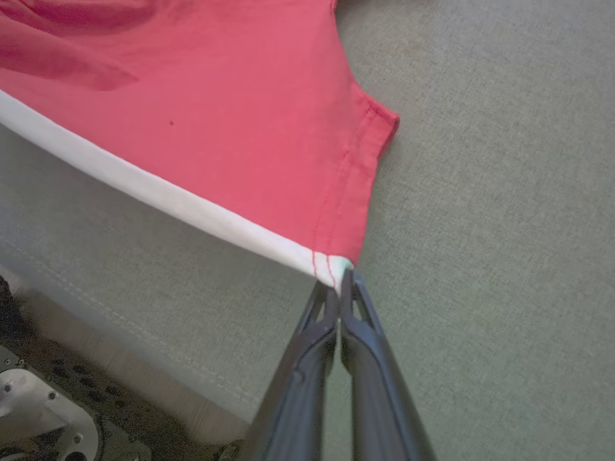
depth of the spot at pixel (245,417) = 19.6 centimeters
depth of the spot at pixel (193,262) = 21.3 centimeters
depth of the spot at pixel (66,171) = 23.6 centimeters
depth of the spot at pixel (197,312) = 20.9 centimeters
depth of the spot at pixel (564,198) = 19.6 centimeters
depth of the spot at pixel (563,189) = 19.8 centimeters
